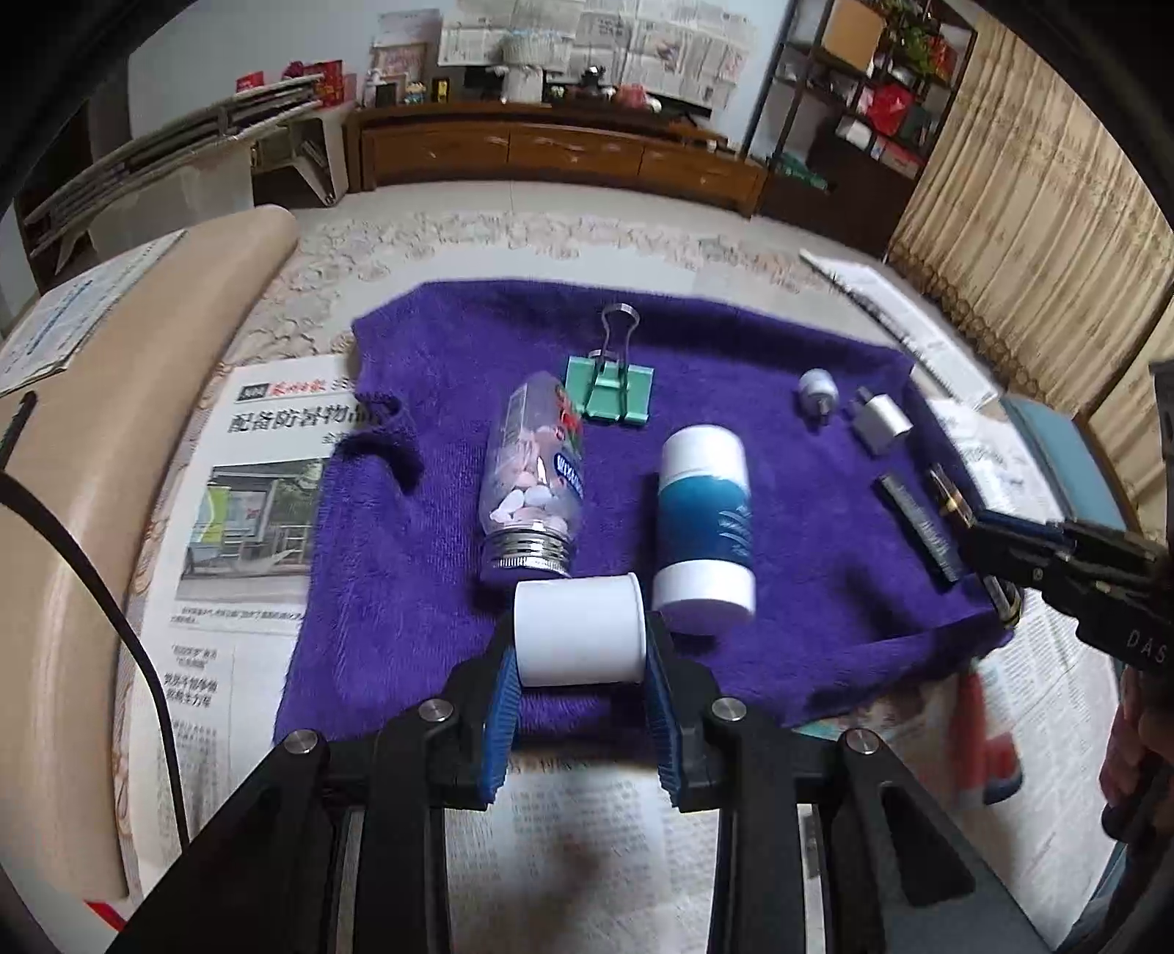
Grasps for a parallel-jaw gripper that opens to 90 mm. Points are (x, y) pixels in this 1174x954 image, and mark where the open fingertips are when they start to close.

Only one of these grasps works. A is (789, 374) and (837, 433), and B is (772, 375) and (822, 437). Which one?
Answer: A

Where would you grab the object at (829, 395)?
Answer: [[776, 399], [843, 407]]

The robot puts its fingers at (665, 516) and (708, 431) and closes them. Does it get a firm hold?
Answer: No

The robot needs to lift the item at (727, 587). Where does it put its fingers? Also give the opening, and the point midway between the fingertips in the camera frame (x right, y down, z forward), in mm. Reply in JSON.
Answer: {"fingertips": [[620, 528], [753, 553]], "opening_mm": 55, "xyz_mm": [42, 12, 170]}

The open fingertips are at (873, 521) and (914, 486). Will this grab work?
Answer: Yes

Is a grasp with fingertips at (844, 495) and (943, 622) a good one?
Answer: No

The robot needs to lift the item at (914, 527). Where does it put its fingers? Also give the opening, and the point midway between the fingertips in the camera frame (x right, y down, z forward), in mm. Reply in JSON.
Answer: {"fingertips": [[869, 473], [959, 589]], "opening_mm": 90, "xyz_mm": [191, 12, 203]}

